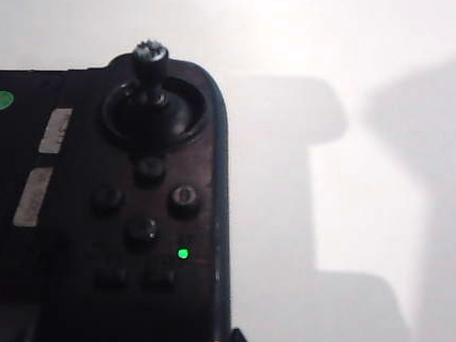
(1) sideways and vertical correction to aim the gripper at the green light at (183, 254)? A rough figure will do. Don't use digits.
Solution: Ten millimetres to the right; ten millimetres up.
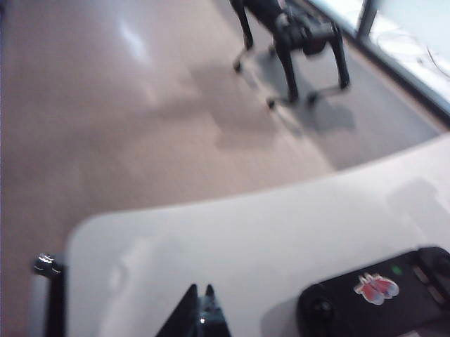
(2) sideways and vertical correction to aim the gripper at the remote control at (380, 302)? A rough figure will do. Don't use digits.
Solution: One hundred seventy-nine millimetres to the right; two hundred thirty-four millimetres down.
